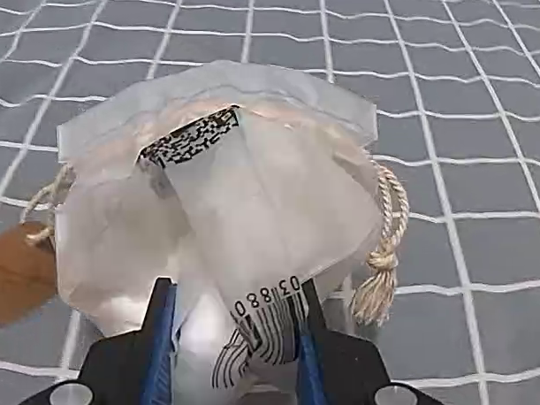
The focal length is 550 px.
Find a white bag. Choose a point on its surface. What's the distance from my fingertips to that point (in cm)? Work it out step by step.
Where the fingertips would meet: pixel (242, 313), depth ≈ 12.9 cm
White bag: pixel (236, 182), depth ≈ 13.2 cm
Ahead = object depth − fingertip depth = 13.2 − 12.9 = 0.3 cm
Right of the fingertips ≈ -0.1 cm
Down from the fingertips ≈ -3.2 cm
Straight-line distance = √(ahead² + right² + down²) = √(0.3² + (-0.1)² + (-3.2)²) = 3.2 cm
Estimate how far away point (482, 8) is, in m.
0.383
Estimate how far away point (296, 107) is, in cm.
15.2
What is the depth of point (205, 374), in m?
0.106
